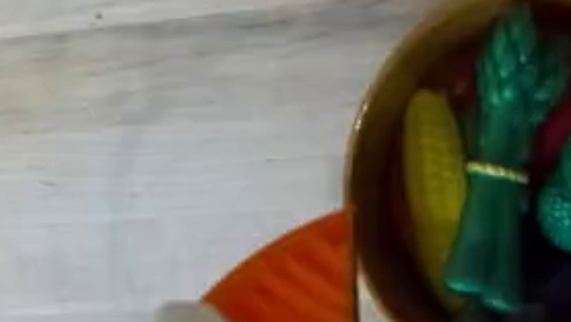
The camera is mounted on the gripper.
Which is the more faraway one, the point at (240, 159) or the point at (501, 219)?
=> The point at (240, 159)
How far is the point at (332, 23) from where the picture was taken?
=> 35.4 cm
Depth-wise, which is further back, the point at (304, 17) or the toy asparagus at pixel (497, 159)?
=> The point at (304, 17)
